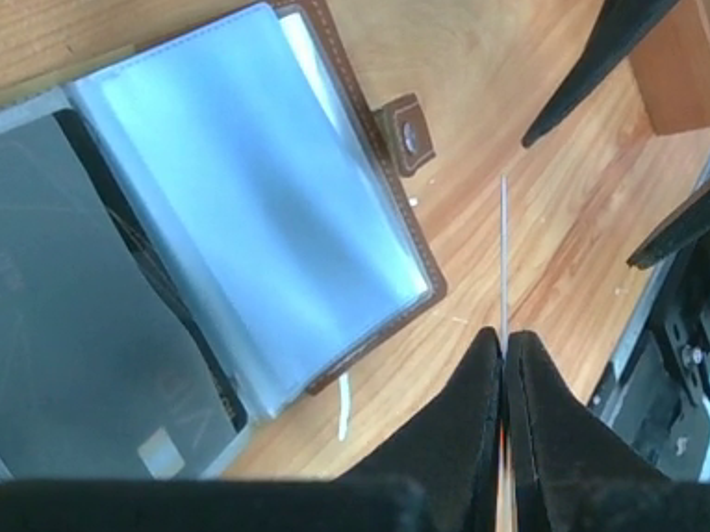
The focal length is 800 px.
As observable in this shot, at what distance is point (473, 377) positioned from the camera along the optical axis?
0.111 m

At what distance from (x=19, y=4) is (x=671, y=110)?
1.195 feet

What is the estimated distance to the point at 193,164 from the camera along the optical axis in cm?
20.8

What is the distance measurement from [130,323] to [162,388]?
0.016 meters

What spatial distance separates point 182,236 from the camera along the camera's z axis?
20.5 centimetres

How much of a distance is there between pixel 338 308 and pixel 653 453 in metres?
0.252

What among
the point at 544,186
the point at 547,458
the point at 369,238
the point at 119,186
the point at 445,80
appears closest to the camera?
the point at 547,458

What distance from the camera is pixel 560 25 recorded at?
38.8 cm

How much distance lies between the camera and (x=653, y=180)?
1.483 ft

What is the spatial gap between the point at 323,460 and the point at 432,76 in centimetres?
14.8

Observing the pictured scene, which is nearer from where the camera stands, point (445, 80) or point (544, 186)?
point (445, 80)

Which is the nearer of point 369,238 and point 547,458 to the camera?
point 547,458

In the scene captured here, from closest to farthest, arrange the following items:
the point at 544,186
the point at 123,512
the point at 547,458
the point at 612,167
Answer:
the point at 123,512, the point at 547,458, the point at 544,186, the point at 612,167

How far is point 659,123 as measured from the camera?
458mm

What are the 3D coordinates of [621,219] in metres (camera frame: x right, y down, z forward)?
(0.144, -0.025, 0.417)

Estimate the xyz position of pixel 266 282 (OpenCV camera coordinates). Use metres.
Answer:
(-0.022, 0.004, 0.219)

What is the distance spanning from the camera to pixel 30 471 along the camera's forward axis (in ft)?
0.551

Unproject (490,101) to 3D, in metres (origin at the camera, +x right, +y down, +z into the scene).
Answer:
(0.057, -0.070, 0.334)

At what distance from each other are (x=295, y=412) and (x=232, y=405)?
38 mm

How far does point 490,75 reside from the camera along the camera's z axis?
0.336 metres

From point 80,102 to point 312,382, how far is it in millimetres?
93

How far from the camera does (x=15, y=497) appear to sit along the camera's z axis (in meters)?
0.037

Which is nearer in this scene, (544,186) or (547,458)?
(547,458)
